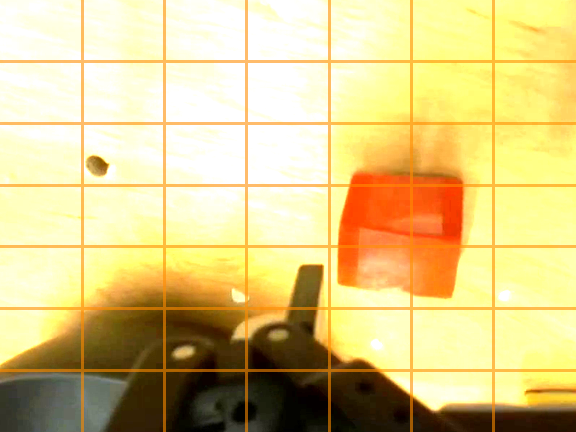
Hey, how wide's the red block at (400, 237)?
0.039m

